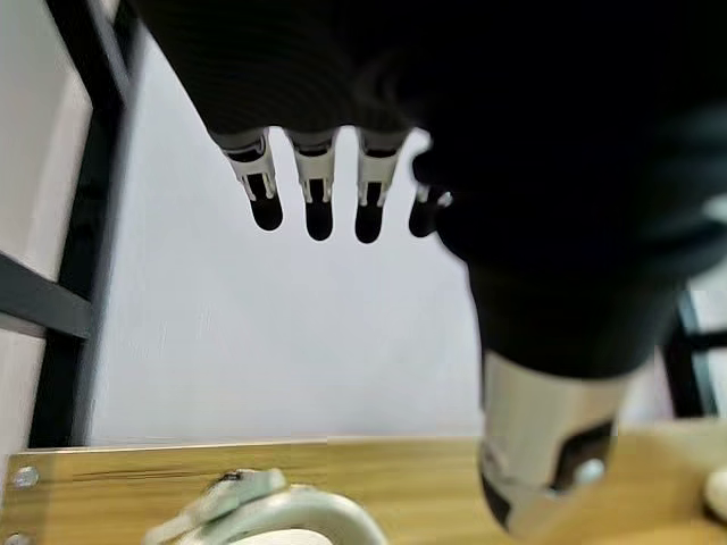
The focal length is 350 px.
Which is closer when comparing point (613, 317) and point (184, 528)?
point (613, 317)

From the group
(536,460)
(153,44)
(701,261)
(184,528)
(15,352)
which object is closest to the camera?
(701,261)

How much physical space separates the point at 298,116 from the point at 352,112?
0.01 meters

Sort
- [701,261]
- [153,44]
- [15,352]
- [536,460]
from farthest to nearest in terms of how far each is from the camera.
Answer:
[153,44] > [15,352] > [536,460] > [701,261]

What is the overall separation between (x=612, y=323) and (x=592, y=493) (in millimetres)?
236

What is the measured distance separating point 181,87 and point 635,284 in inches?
13.75

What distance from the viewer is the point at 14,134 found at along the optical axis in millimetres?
240

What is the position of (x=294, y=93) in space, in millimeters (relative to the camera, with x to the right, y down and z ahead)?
(-15, -37, 65)

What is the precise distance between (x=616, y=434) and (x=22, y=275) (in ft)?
1.10

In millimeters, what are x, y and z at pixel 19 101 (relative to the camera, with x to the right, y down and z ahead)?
(-253, -137, 246)

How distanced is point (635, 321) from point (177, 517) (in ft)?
0.59

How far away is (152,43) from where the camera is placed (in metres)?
0.29

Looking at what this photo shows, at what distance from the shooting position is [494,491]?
7.3cm

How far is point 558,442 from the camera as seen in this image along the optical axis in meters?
0.06

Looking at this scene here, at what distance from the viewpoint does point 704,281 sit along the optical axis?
0.39 m

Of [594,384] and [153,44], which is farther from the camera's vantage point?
[153,44]

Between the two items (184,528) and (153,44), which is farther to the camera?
(153,44)

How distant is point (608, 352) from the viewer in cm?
5.0

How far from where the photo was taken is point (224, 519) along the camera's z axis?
12.4 cm

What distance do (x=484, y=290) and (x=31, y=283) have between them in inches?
6.97

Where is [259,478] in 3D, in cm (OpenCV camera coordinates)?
(-4.5, 7.3, 13.9)

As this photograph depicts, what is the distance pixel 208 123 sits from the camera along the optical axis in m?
0.07

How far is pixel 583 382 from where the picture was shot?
0.174 feet
